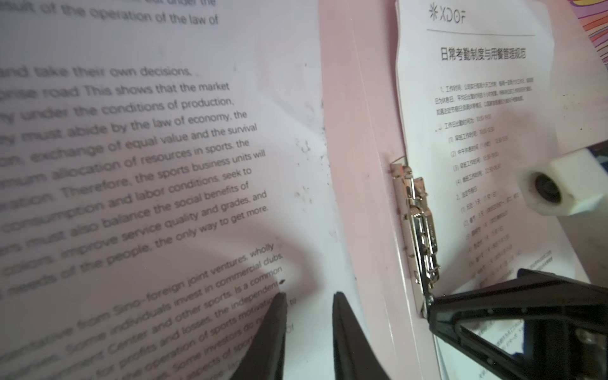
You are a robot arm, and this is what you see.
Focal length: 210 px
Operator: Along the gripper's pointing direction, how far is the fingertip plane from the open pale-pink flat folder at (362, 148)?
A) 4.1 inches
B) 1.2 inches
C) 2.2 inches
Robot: C) 2.2 inches
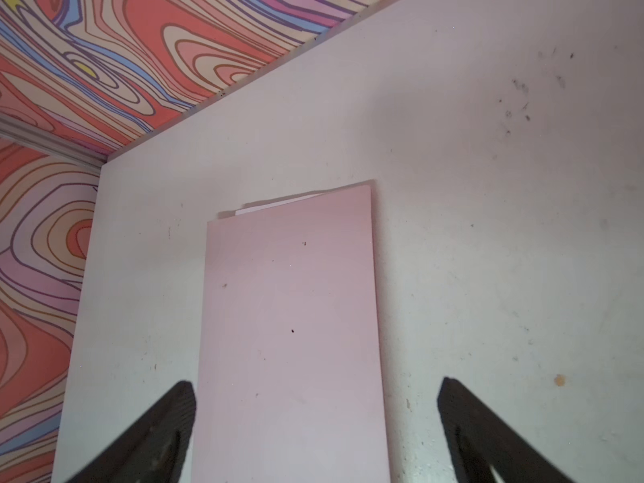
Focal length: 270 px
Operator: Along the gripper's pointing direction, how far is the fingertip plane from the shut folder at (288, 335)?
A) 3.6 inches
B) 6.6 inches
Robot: B) 6.6 inches
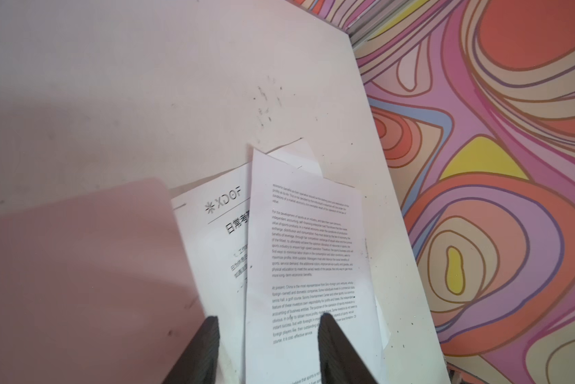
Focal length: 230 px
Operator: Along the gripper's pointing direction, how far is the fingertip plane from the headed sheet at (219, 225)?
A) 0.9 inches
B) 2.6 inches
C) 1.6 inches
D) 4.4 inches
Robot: D) 4.4 inches
